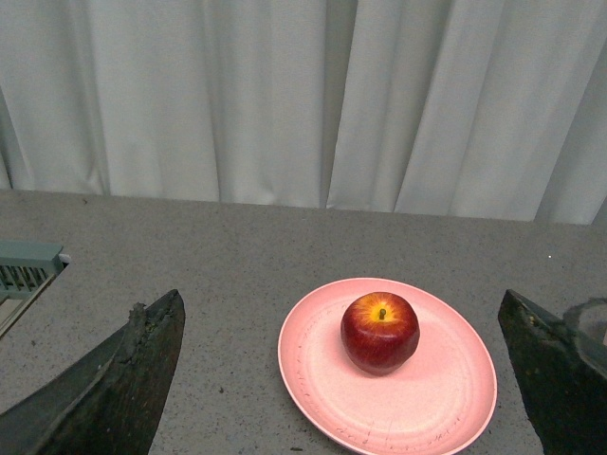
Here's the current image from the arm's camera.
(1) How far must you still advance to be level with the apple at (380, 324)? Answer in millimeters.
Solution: About 198 mm.
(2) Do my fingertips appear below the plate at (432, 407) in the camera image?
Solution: No.
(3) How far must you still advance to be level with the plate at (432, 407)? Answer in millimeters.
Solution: About 157 mm.
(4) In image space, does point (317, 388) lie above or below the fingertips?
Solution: In the image, point (317, 388) is below the fingertips.
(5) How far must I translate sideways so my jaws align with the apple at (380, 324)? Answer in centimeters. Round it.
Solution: For the apple at (380, 324): 7 cm right.
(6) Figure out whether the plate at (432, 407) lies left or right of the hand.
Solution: Right, as far as I can tell.
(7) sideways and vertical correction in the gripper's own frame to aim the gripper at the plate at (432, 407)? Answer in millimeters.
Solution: Move the gripper 119 mm right and 268 mm down.
